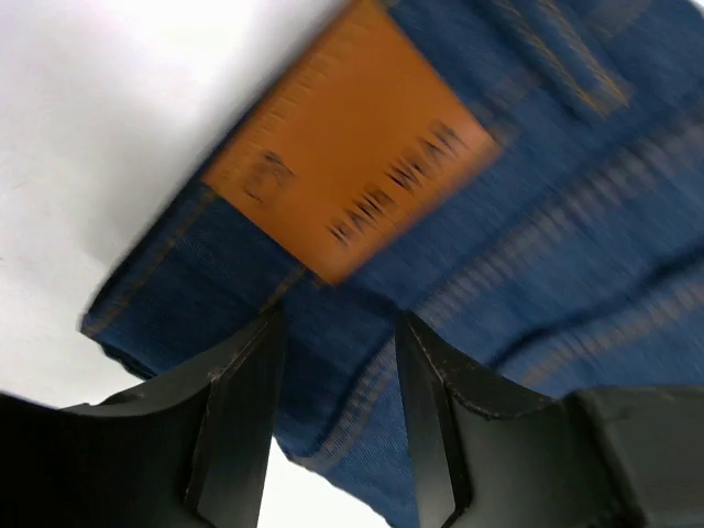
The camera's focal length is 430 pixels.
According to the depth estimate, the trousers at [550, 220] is 15.5 centimeters from the camera.
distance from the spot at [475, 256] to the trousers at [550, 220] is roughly 2.9 centimeters
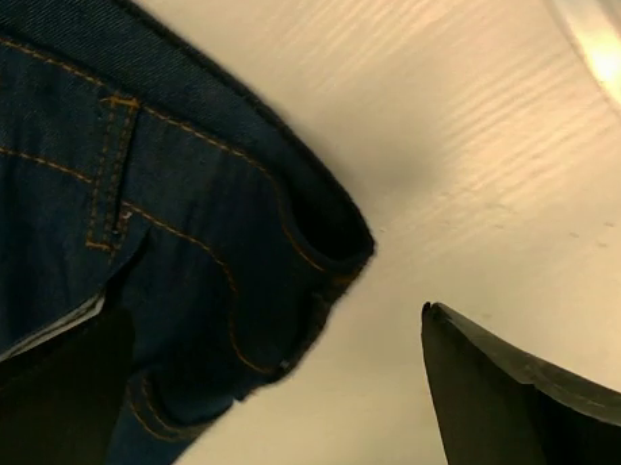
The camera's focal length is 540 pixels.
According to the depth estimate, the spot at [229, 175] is 18.8 centimeters from the camera.
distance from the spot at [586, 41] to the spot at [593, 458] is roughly 14.4 centimeters
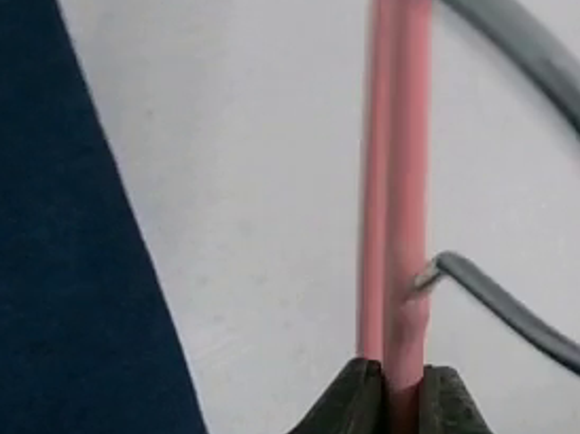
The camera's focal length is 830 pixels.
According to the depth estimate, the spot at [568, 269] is 45.6 centimeters from the camera.
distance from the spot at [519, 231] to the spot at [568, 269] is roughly 5.5 centimeters
